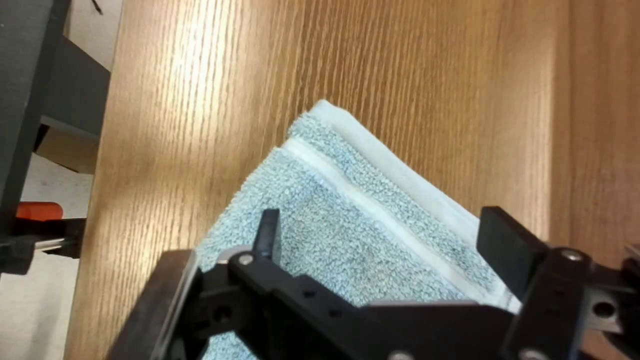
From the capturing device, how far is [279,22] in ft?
0.736

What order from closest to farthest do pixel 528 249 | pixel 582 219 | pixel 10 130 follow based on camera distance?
pixel 528 249 < pixel 10 130 < pixel 582 219

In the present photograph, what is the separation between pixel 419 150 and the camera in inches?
9.00

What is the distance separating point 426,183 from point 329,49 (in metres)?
0.102

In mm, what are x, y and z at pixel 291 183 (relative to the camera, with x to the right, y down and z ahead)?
(-17, 1, 210)

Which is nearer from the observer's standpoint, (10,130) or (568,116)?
(10,130)

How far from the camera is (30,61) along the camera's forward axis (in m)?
0.203

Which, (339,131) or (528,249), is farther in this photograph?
(339,131)

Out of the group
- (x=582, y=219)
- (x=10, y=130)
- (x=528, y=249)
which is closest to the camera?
(x=528, y=249)

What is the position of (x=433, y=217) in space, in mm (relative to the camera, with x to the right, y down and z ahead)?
(66, 21, 218)

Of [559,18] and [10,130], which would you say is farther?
[559,18]

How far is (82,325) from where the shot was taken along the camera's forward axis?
0.199 meters

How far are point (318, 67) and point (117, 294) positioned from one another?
173 millimetres

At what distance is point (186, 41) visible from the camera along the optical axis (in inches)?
8.53

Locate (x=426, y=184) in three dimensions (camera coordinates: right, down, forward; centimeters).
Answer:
(6.3, 0.2, 22.2)

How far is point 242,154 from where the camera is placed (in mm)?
217

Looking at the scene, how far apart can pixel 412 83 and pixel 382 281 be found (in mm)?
122

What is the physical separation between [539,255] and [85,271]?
0.217m

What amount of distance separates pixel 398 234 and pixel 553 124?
0.130 metres

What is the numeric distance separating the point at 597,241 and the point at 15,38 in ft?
1.214

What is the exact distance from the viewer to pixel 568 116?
24.3cm

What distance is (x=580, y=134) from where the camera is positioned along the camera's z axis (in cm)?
24.3

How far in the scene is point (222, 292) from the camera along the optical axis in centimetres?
10.1
